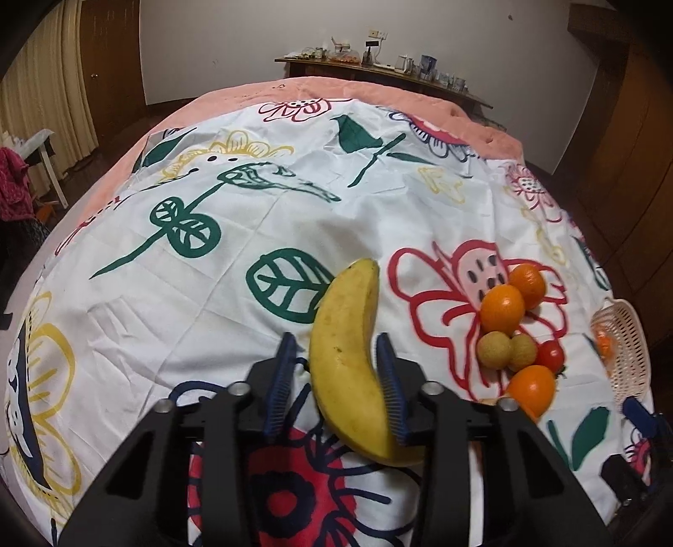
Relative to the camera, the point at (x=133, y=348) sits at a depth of 3.9 in.
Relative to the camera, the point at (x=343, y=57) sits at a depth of 69.7 in.
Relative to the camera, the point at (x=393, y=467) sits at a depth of 3.8 in.
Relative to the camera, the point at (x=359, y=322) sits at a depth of 5.0 in.
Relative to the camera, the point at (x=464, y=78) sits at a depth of 71.5 in.
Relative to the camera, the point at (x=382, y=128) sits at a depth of 15.2 in.
